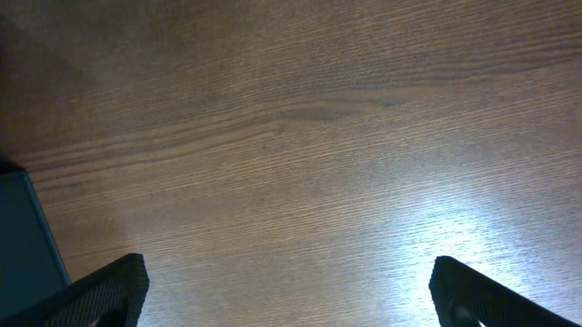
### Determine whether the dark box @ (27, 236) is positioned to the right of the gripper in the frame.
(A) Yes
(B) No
(B)

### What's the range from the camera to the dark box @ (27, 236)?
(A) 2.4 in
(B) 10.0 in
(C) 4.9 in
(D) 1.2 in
(B)

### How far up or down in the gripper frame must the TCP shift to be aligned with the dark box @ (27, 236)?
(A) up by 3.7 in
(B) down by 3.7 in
(B)

